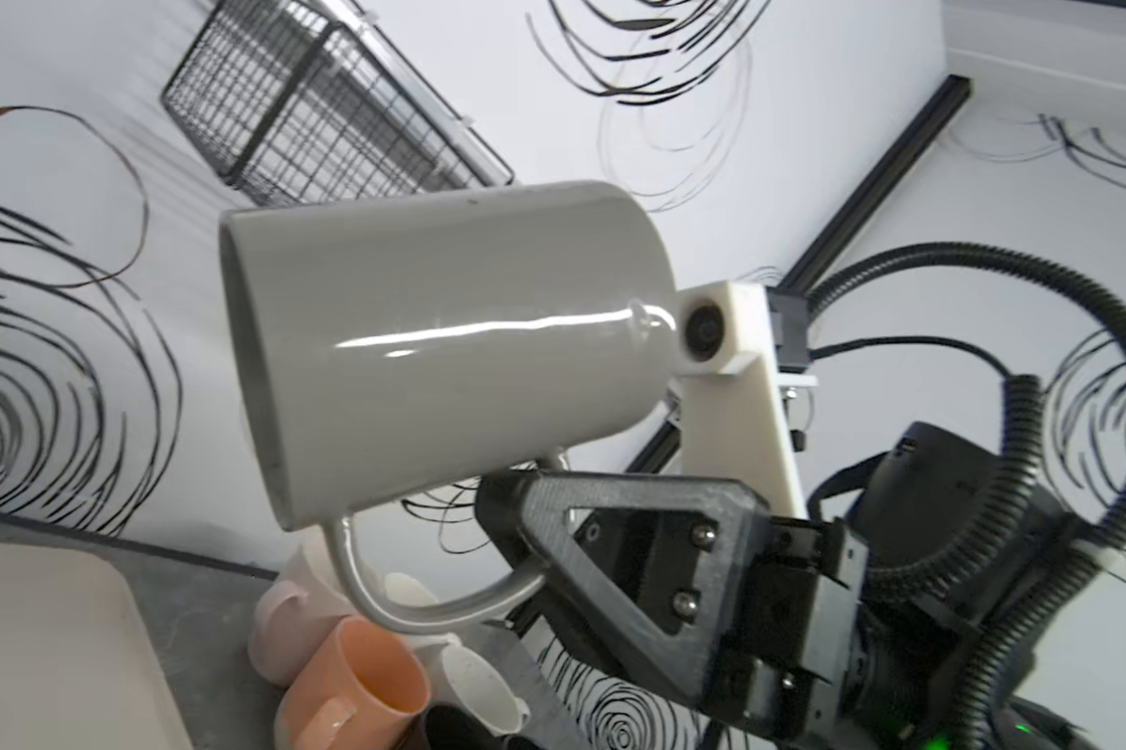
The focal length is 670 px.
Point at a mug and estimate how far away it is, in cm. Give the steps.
Location: (315, 746)
Edges: (299, 674), (393, 746)
Apparent size = sqrt((393 - 299)**2 + (746 - 674)**2) = 118 px
True size ~ 8.3 cm
Distance from the camera = focal length * true size / apparent size = 670 * 8.3 / 118 = 47.1 cm
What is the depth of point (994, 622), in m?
0.237
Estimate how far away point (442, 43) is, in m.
0.521
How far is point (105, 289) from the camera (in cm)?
50.3
